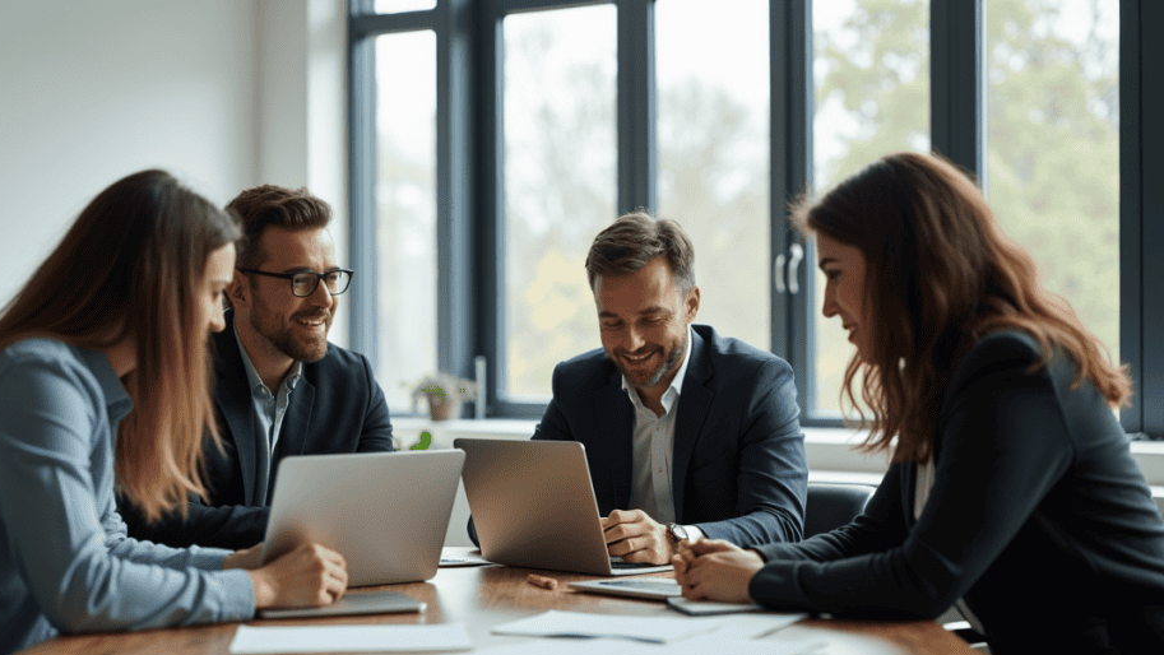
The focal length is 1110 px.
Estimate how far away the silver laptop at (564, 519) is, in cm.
198.8
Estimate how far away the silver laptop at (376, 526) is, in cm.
177.1
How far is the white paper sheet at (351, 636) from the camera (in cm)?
143.4
